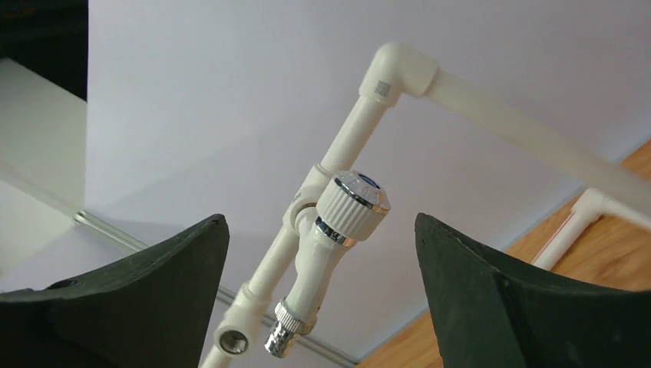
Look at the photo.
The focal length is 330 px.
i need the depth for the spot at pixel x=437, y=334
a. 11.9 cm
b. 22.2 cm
a
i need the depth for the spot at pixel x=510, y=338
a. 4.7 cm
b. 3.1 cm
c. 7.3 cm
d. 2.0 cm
c
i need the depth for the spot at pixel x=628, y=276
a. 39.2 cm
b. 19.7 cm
a
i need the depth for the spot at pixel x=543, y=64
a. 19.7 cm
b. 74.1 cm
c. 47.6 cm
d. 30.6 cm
c
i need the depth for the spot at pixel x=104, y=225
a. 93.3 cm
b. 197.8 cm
a
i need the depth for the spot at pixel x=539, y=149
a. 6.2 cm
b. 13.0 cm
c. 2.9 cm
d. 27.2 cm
d
